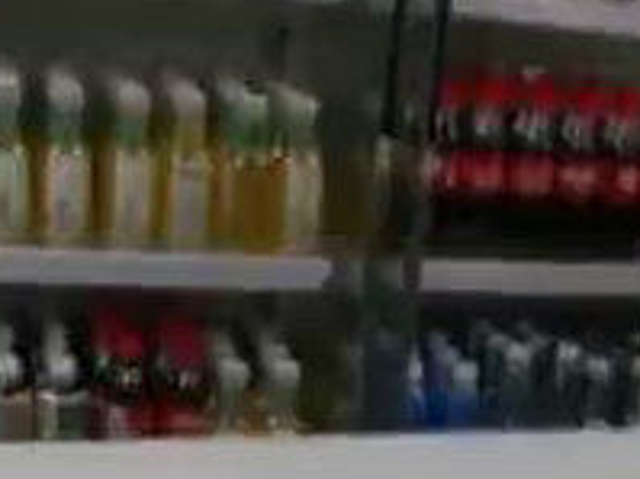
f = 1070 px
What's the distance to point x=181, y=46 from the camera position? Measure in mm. 1646 millimetres
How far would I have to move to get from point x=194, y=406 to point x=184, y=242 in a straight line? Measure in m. 0.218 metres
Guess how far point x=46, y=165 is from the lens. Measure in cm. 128.3 centimetres
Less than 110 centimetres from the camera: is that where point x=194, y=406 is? no
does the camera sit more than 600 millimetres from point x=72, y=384 yes
